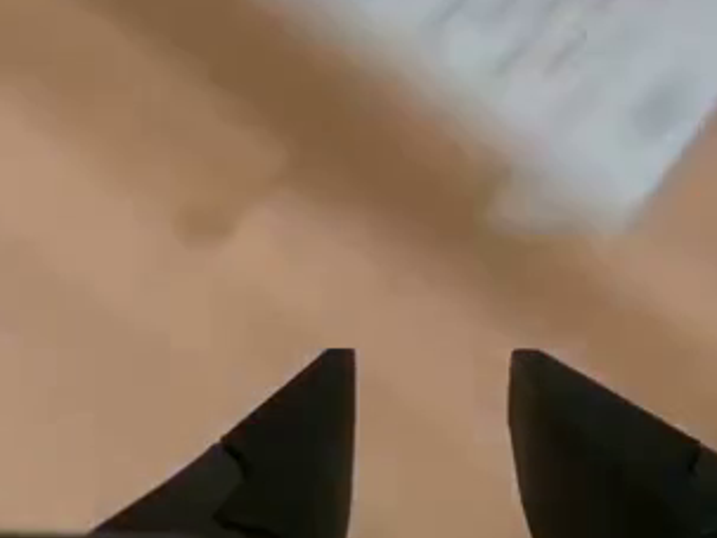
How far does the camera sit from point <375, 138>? It's roughly 11.6 in from the lens.
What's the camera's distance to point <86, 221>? I'd say 11.7 in.
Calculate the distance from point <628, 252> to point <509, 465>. Approximately 3.6 in.
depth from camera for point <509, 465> 11.5 in.
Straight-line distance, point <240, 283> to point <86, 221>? Best guess: 2.5 in.
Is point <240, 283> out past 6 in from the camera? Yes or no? yes
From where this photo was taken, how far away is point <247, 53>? That's 11.6 in.
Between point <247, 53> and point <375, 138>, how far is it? ~2.3 in
